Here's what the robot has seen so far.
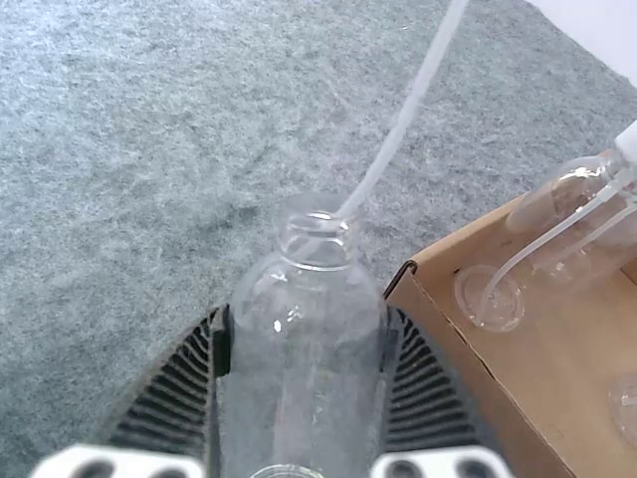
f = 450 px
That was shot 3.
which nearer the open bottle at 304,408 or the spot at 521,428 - the open bottle at 304,408
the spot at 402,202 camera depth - 31.5 cm
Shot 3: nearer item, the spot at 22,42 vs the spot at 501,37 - the spot at 22,42
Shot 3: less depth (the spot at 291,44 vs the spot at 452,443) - the spot at 452,443
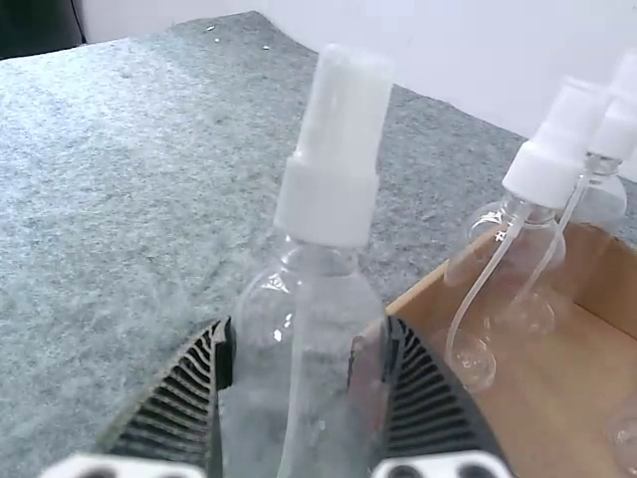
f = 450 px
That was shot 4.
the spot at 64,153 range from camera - 39.2 cm
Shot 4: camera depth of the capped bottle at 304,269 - 11.0 cm
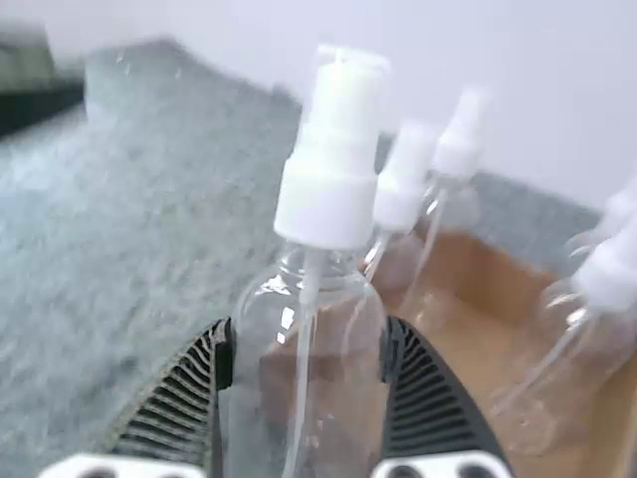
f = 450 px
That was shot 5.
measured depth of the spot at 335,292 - 11.3 cm
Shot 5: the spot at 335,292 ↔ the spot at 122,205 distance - 35.1 cm
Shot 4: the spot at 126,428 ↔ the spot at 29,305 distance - 23.5 cm
